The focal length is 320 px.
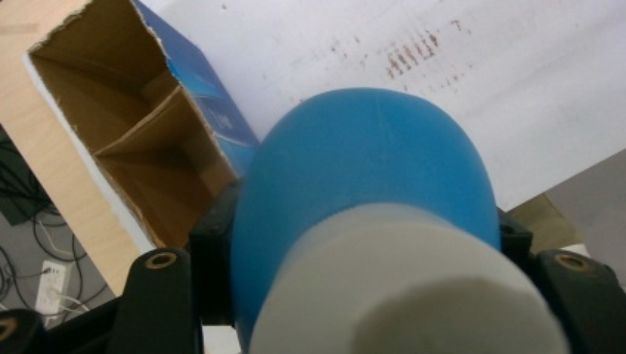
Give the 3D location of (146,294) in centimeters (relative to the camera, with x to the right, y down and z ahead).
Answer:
(-3.7, 2.6, 7.0)

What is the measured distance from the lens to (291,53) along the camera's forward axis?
407 mm

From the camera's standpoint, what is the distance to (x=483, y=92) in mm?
400

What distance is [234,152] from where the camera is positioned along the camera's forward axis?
0.934ft

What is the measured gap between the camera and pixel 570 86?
1.291 feet

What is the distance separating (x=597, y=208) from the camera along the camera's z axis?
102.9 centimetres

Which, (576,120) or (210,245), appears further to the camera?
(576,120)

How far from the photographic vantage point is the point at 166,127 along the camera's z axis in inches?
12.41

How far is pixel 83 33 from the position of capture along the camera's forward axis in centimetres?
28.3

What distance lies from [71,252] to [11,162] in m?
0.365

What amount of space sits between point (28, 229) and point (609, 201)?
2.007m

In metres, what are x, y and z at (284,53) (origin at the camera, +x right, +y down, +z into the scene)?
(-0.037, -0.158, 0.408)

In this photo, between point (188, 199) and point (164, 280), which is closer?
point (164, 280)

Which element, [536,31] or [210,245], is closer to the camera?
[210,245]

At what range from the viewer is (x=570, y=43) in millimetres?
388

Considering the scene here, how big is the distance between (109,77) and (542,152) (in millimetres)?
526

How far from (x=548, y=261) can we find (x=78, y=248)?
144.2 cm

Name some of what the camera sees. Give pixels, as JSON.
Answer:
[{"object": "white cap", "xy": [412, 294]}]
